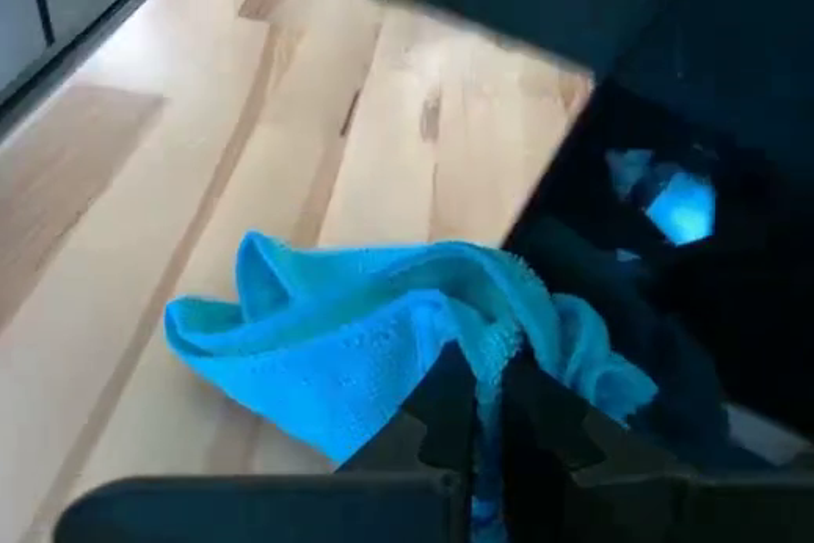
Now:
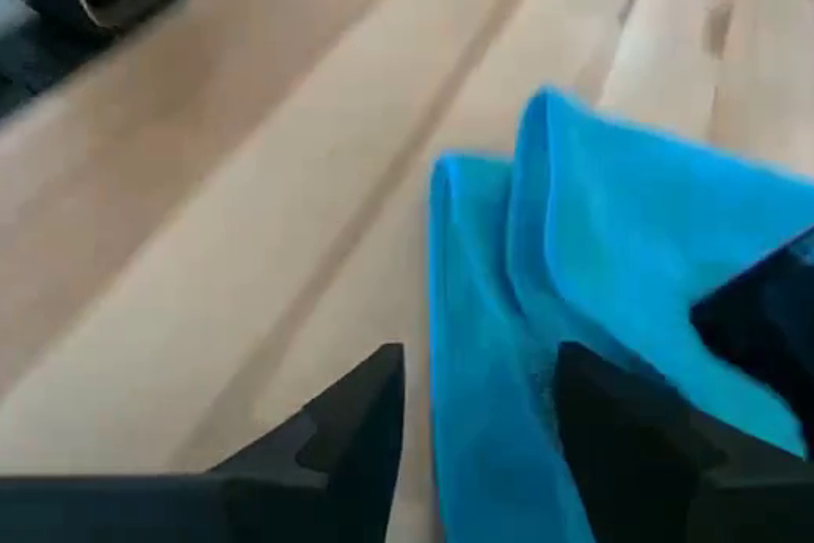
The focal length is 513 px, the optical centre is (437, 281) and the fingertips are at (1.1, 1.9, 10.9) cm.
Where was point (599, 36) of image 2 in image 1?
[323, 153]
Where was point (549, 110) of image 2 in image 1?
[261, 250]
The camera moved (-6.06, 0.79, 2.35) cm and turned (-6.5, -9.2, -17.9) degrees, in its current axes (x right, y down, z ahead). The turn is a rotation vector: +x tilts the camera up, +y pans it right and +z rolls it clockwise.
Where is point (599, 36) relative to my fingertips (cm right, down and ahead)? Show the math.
In image 1: (323, 153)
Lens distortion: small
With the camera's turn undone = (323, 153) rotated by (6.5, 9.2, 17.9) degrees = (458, 75)
Shift in x = 458 - 599 = -141 px
Pixels from centre = 458 - 437 = 21 px
Depth = (focal length · move right - pixels from centre · move ahead) / shift = (513 · (-6.06) - 21 · 2.35) / (-141) = (-3108.78 - 49.35) / (-141) = -3158.13 / (-141) = 22.4 cm
Right of the camera ≈ 7.2 cm
Down from the camera ≈ -10.8 cm
From the fingertips = (right, down, depth) - fingertips = (7.2, -10.8, 22.4) - (1.1, 1.9, 10.9) = (6.1, -12.7, 11.5) cm
Between the fingers? no
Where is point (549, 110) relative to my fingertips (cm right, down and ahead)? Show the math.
In image 1: (261, 250)
Lens distortion: small
With the camera's turn undone = (261, 250) rotated by (6.5, 9.2, 17.9) degrees = (372, 155)
Shift in x = 372 - 549 = -177 px
Pixels from centre = 372 - 437 = -65 px
Depth = (focal length · move right - pixels from centre · move ahead) / shift = (513 · (-6.06) - (-65) · 2.35) / (-177) = (-3108.78 - (-152.75)) / (-177) = -2956.03 / (-177) = 16.7 cm
Right of the camera = (x - centre x) · depth / focal length = (549 - 437) · 16.7 / 513 = 3.6 cm
Down from the camera = (y - centre y) · depth / focal length = (110 - 281) · 16.7 / 513 = -5.6 cm
From the fingertips = (right, down, depth) - fingertips = (3.6, -5.6, 16.7) - (1.1, 1.9, 10.9) = (2.5, -7.5, 5.8) cm
Between the fingers? no
